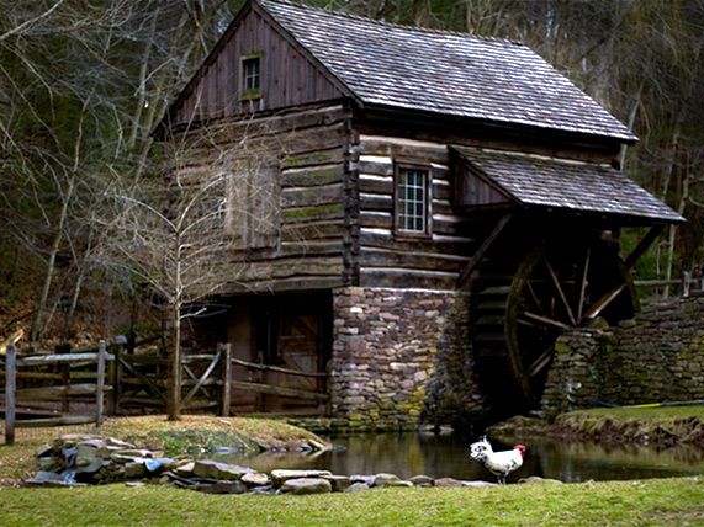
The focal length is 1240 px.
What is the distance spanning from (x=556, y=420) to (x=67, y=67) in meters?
15.1

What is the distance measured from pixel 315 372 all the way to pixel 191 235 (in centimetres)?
443

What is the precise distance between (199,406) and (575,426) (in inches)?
250

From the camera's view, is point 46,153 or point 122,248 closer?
point 122,248

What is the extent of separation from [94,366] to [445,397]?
661 cm

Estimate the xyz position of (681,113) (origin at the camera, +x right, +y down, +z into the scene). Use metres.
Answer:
(10.96, -4.99, 41.40)

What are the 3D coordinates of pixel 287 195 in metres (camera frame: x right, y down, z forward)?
(-1.22, -1.30, 23.60)

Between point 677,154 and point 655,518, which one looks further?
point 677,154

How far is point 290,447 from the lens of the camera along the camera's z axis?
18245 mm

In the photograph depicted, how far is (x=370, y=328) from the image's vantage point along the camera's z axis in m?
22.5

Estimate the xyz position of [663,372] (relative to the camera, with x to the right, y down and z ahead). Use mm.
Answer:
(5552, 1942, 22140)

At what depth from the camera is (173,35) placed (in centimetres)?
3563

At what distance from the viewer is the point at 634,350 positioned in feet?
75.1

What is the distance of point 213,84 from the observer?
989 inches

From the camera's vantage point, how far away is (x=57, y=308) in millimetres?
31584

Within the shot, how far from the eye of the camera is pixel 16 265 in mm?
30799

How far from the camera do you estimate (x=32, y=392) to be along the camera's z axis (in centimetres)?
1649

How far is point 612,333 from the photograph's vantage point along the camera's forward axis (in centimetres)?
2340

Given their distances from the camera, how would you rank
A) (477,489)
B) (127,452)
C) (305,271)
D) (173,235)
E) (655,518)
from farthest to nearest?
1. (305,271)
2. (173,235)
3. (127,452)
4. (477,489)
5. (655,518)

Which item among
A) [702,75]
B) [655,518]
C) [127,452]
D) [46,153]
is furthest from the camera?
[702,75]

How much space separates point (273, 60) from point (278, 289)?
4.45 metres

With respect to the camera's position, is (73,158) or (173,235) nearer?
(173,235)

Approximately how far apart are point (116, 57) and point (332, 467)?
2184 cm
